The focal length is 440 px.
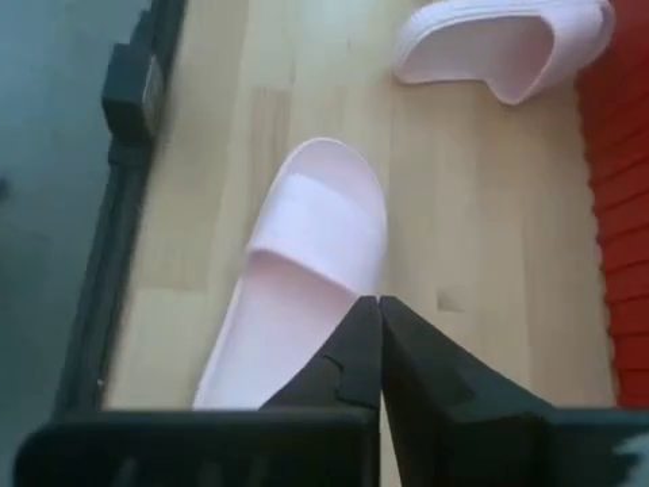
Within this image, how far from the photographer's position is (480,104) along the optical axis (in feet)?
1.471

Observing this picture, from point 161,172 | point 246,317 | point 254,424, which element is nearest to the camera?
point 254,424

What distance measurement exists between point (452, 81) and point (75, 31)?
4.335ft

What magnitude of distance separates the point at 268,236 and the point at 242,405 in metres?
0.107

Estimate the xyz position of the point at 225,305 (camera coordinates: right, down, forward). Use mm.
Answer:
(-72, 45, 325)

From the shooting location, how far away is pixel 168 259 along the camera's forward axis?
0.323 m

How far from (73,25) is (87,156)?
0.425m

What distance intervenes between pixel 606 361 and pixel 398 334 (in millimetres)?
423

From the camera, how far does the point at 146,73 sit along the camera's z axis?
0.293 m

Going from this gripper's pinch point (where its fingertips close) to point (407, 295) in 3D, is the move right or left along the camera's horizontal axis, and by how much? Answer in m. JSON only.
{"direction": "right", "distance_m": 0.054}

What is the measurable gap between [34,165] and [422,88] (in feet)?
3.840

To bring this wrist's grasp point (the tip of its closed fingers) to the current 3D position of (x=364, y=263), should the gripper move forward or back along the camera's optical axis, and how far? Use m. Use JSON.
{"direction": "forward", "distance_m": 0.196}

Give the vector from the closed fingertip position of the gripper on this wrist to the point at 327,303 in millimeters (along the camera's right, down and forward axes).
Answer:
(-13, 22, 186)

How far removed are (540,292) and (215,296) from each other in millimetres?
295

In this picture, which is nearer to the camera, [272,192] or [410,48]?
[272,192]

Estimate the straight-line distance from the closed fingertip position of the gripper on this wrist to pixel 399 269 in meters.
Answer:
0.267

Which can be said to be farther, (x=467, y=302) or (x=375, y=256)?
(x=467, y=302)

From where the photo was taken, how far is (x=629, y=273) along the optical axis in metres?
0.403

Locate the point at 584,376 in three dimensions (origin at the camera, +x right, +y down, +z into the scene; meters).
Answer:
(0.243, 0.124, 0.395)

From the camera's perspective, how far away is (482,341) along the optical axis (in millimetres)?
375

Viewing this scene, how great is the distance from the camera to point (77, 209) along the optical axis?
1.203 meters

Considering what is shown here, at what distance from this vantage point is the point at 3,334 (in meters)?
1.090

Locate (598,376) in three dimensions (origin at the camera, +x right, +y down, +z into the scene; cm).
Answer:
(25.8, 12.6, 39.9)

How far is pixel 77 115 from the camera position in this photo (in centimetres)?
126.7

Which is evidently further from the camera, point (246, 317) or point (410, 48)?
point (410, 48)

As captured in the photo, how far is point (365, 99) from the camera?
0.409 metres

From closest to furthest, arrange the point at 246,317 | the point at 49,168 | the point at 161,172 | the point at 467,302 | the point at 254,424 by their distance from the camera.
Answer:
1. the point at 254,424
2. the point at 246,317
3. the point at 161,172
4. the point at 467,302
5. the point at 49,168
